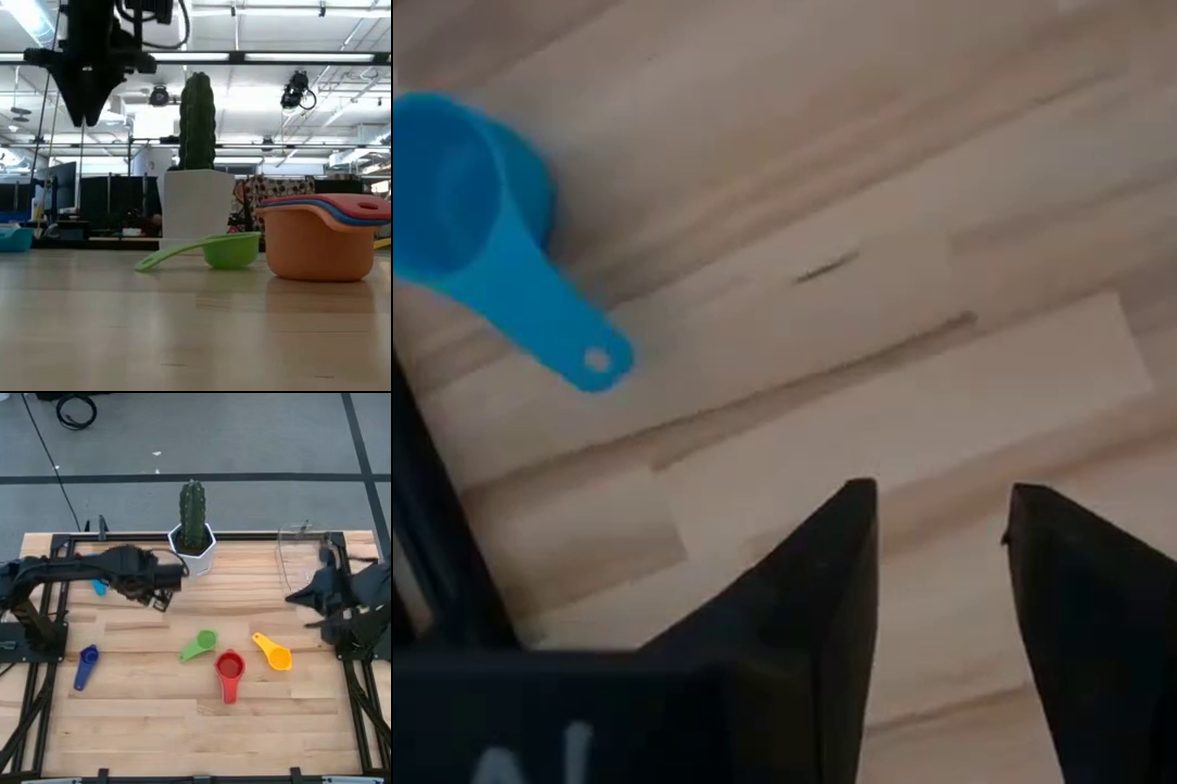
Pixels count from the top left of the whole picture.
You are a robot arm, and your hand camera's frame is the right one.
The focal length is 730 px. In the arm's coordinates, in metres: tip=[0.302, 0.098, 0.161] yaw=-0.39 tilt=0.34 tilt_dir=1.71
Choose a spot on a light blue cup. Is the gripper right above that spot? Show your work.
Light blue cup: at (448, 193)
Spot straight below the gripper: (990, 412)
Gap right in the image ≈ -0.230 m
Gap up in the image ≈ 0.091 m
Image right, in the arm's axes = (cos(yaw), sin(yaw)) = (cos(-0.39), sin(-0.39)) = (0.925, -0.380)
Image up, in the arm's axes = (-sin(yaw), cos(yaw)) = (0.380, 0.925)
Move = gap right × image right + gap up × image up = -0.230 × (0.925, -0.380) + 0.091 × (0.380, 0.925) = (-0.178, 0.172) m
New position = tip + move = (0.302, 0.098) + (-0.178, 0.172) = (0.124, 0.270) m
Distance to move = √((-0.178)² + 0.172²) = 0.248 m
Lined up (within 0.02 m)? 0.248 ≥ 0.02, so no
